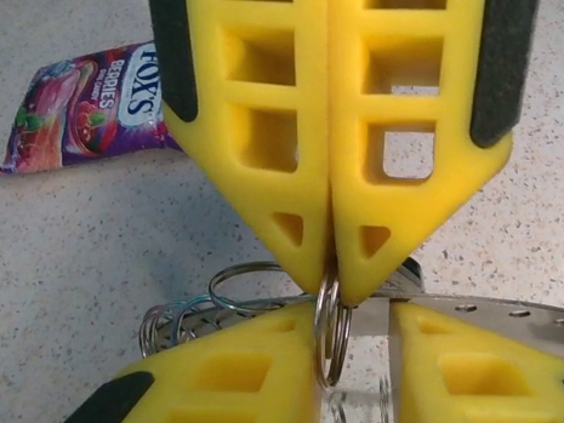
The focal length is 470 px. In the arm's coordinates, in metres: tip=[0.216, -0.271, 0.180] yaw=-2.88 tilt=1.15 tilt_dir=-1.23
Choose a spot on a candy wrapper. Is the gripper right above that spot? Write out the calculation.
Candy wrapper: pixel (90, 107)
Spot straight below the gripper: (356, 327)
Gap right in the image ≈ -0.231 m
Gap up in the image ≈ 0.219 m
Image right, in the arm's axes = (cos(yaw), sin(yaw)) = (cos(-2.88), sin(-2.88)) = (-0.966, -0.259)
Image up, in the arm's axes = (-sin(yaw), cos(yaw)) = (0.259, -0.966)
Move = gap right × image right + gap up × image up = -0.231 × (-0.966, -0.259) + 0.219 × (0.259, -0.966) = (0.280, -0.152) m
New position = tip + move = (0.216, -0.271) + (0.280, -0.152) = (0.496, -0.423) m
Distance to move = √(0.280² + (-0.152)²) = 0.319 m
Lined up (within 0.02 m)? 0.319 ≥ 0.02, so no
